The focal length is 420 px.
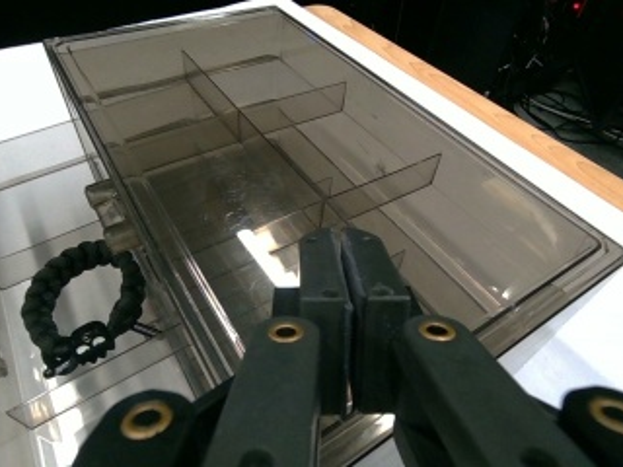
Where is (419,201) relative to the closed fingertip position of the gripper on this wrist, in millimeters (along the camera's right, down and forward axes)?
(45, -22, 89)

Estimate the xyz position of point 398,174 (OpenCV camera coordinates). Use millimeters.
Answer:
(37, -25, 183)

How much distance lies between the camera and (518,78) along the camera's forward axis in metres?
1.74

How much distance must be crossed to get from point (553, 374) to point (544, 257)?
0.310 feet

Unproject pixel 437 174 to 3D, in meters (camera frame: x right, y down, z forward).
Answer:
(0.058, -0.027, 0.196)

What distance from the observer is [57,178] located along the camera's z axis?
28.9cm

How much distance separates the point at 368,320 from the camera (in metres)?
0.08

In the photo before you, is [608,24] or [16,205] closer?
[16,205]

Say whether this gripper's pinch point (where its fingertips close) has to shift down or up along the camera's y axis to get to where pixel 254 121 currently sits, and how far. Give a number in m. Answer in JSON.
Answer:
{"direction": "up", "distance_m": 0.063}

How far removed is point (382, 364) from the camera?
78 mm

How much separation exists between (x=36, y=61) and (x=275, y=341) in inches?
17.78

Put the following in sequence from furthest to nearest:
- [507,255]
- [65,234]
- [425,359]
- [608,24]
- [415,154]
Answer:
[608,24]
[65,234]
[415,154]
[507,255]
[425,359]

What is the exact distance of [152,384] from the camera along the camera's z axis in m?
0.20

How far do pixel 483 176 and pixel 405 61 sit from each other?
1.115ft

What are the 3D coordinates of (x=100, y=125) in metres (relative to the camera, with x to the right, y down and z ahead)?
(-0.082, -0.042, 0.162)

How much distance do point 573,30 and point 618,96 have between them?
51.7 centimetres

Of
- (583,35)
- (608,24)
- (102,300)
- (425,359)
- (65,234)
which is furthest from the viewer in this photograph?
(583,35)

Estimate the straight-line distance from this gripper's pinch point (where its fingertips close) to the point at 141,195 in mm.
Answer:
64

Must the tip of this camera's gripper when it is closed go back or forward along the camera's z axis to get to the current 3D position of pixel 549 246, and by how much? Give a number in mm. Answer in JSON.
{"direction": "forward", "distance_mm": 45}

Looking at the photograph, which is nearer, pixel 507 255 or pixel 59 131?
pixel 507 255

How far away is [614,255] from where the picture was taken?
0.14m

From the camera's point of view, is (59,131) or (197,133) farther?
(59,131)

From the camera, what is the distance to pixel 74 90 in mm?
177

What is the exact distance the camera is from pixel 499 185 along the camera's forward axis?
0.17 m

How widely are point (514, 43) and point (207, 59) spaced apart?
1.77 m

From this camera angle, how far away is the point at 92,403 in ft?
0.63

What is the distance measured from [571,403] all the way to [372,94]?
0.613ft
